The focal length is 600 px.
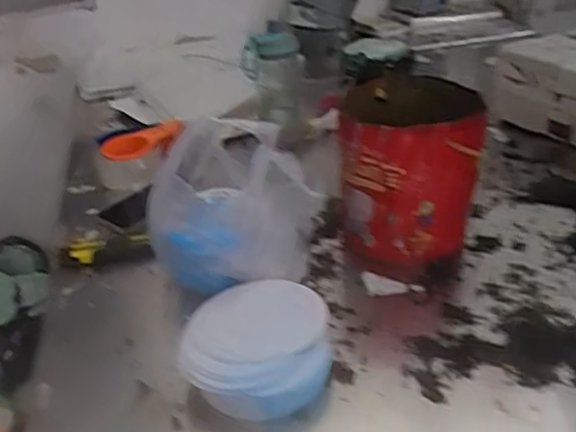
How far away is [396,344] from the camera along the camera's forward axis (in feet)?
2.03

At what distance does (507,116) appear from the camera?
3.708ft

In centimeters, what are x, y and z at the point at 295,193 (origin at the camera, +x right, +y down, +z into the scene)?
(0.8, -2.3, 61.5)

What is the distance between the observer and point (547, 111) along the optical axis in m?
1.04

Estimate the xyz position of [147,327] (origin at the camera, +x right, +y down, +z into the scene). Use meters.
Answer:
(-0.155, 0.124, 0.659)

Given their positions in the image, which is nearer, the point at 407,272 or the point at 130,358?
the point at 130,358

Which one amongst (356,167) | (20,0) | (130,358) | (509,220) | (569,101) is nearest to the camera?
(130,358)

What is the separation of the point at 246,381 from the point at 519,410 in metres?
0.25

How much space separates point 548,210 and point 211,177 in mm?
449

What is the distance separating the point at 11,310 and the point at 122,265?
2.909 feet

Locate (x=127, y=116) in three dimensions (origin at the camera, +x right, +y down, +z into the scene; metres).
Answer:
(-0.313, -0.193, 1.159)

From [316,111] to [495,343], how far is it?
543mm

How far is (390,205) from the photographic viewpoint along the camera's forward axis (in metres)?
0.69

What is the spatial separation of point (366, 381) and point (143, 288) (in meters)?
0.30

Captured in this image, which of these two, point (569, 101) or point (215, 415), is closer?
point (215, 415)

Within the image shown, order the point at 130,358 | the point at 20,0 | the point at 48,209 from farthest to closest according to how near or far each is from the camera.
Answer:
the point at 48,209
the point at 20,0
the point at 130,358

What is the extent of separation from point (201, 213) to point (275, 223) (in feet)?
0.32

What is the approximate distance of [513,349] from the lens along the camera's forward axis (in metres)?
0.61

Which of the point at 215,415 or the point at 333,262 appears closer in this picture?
the point at 215,415

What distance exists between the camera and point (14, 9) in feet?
4.75

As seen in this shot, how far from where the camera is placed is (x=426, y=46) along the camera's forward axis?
1.39 meters

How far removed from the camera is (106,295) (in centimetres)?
70.6

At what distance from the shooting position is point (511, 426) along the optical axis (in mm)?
529
